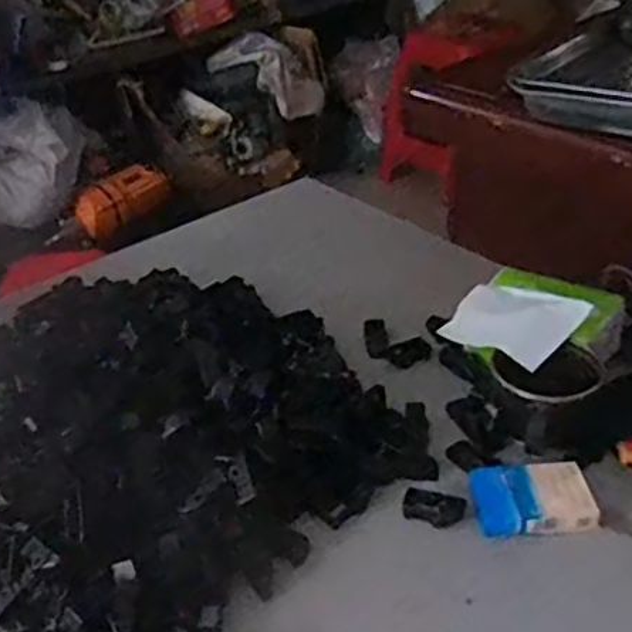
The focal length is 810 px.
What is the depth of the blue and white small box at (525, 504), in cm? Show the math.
Endpoints: (472, 503), (593, 494)
Actual span ≈ 9.9 cm
Span in pixels = √((593 − 472)² + (503 − 494)²) = 121 px
Depth = focal length × actual span / span in pixels = 810 × 9.9 / 121 = 66.3 cm
